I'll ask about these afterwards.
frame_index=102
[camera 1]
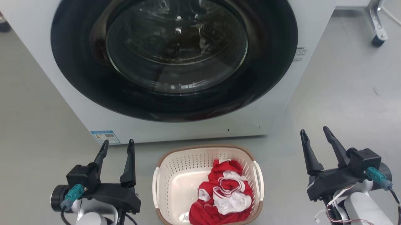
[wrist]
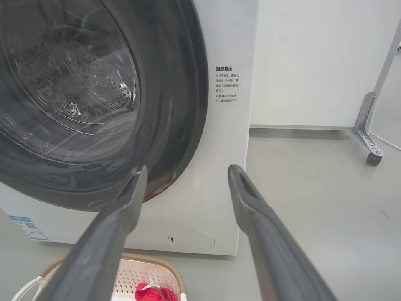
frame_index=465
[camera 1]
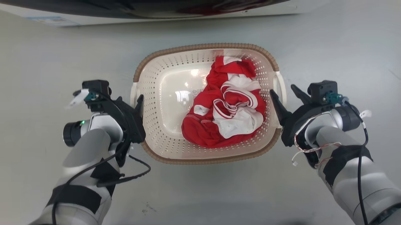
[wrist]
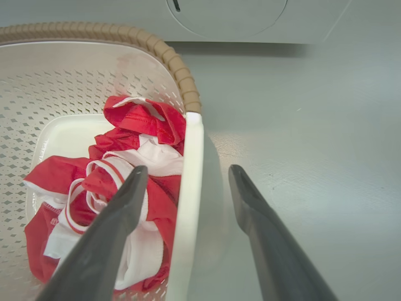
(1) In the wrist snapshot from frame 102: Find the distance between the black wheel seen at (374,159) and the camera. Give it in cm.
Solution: 79.1 cm.
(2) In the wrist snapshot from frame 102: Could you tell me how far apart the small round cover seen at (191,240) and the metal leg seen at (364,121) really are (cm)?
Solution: 90.3 cm.
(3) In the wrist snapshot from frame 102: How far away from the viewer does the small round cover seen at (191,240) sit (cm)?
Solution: 47.7 cm.
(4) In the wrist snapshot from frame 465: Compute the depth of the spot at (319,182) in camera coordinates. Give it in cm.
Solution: 21.6 cm.
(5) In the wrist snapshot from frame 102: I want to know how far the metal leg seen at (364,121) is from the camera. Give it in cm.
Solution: 89.5 cm.
